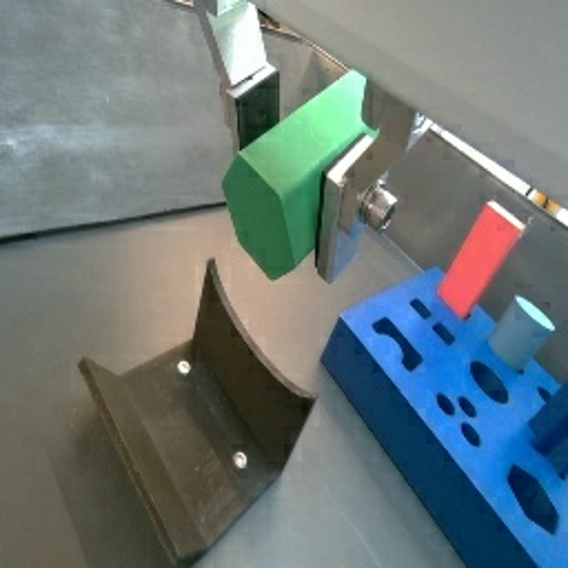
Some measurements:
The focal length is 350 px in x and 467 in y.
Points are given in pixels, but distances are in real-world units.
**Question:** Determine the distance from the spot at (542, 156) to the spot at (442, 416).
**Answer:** 280 mm

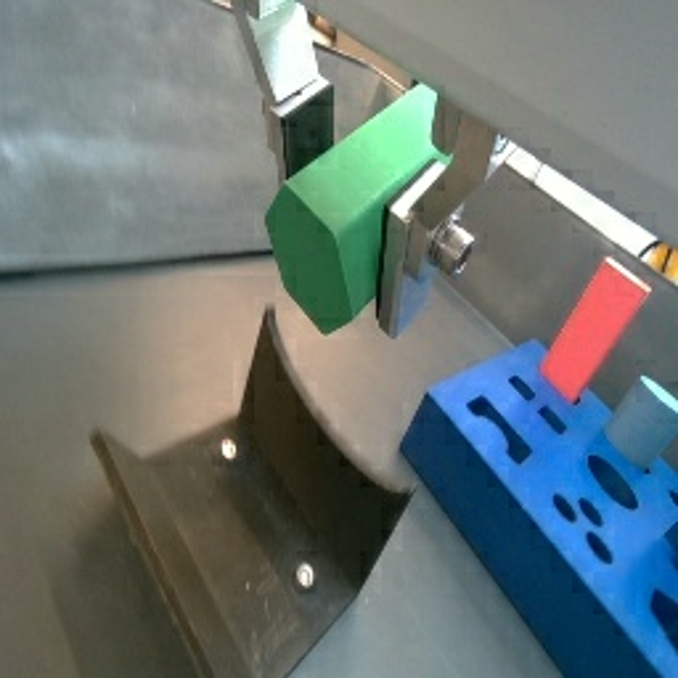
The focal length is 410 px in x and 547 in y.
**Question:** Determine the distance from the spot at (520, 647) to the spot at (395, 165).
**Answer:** 259 mm

